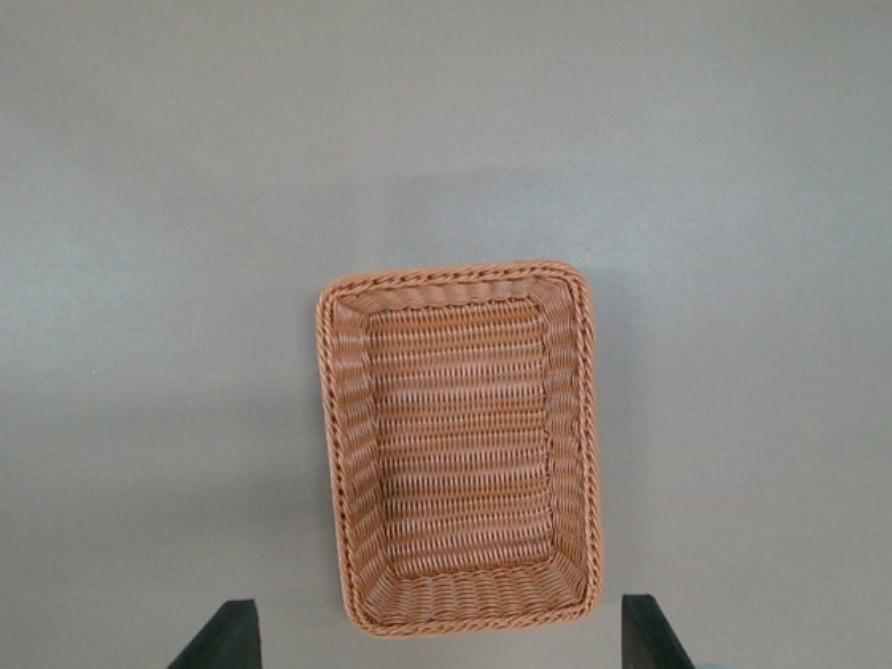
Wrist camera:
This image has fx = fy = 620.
Does a 310mm opening suffice to grasp the basket across its width?
A: Yes B: No
A
Estimate how far from the lens the basket is.
A: 597mm B: 162mm C: 1144mm D: 311mm
A
